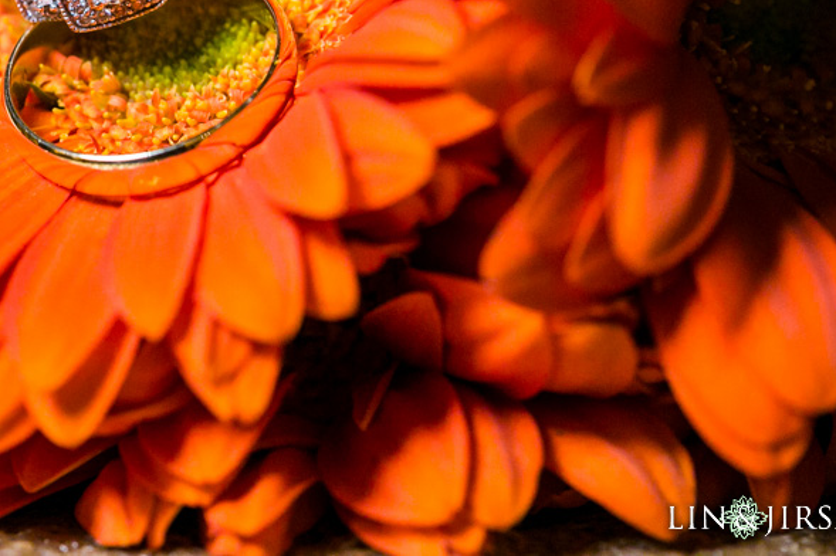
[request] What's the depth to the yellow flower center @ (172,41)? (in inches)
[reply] 5.4 inches
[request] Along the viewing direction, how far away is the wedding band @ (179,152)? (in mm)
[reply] 118 millimetres
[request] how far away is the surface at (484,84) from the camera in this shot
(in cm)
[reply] 10.4 centimetres
